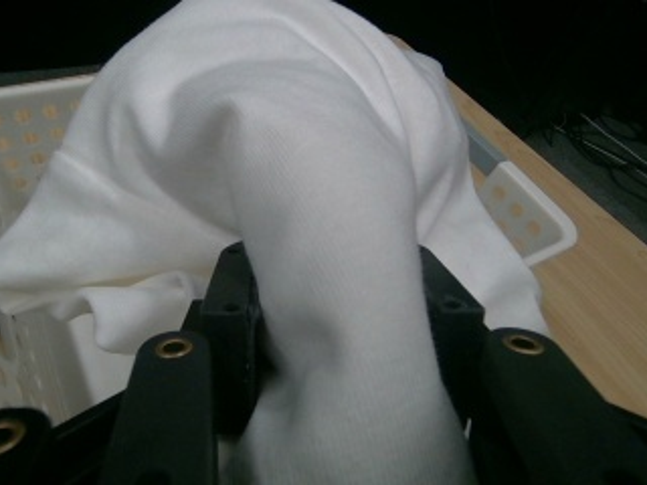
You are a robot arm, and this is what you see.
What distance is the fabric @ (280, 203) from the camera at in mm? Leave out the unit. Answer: 72
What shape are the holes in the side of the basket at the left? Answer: The holes are small and roughly square with rounded corners.
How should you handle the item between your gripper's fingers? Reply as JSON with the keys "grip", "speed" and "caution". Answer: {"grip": "gentle but firm enough that it doesn't slip", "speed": "slow and smooth", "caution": "lift it clear so that it doesn't snag on anything nearby"}
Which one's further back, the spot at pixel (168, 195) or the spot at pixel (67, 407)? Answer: spot at pixel (67, 407)
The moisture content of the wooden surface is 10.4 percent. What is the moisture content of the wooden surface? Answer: 10.4 percent
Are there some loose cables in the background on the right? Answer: Yes, there are.
